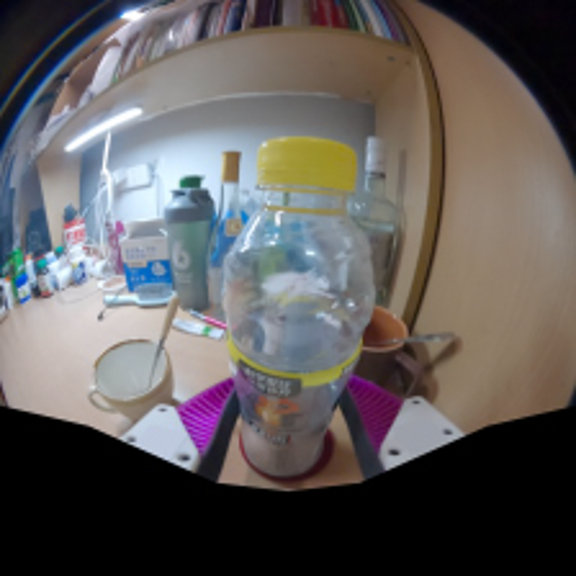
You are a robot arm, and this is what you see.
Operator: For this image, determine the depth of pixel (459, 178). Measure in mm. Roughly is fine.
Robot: ~162 mm.
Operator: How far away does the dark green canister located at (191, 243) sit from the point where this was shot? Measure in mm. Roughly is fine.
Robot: ~349 mm.
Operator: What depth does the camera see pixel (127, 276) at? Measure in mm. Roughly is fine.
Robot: ~430 mm.
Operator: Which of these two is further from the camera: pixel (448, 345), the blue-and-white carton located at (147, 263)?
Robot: The blue-and-white carton located at (147, 263).
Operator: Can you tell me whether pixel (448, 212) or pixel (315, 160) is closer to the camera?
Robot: Pixel (315, 160).
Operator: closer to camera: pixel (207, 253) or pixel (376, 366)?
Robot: Pixel (376, 366).
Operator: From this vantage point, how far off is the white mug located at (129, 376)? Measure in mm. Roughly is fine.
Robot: ~186 mm.
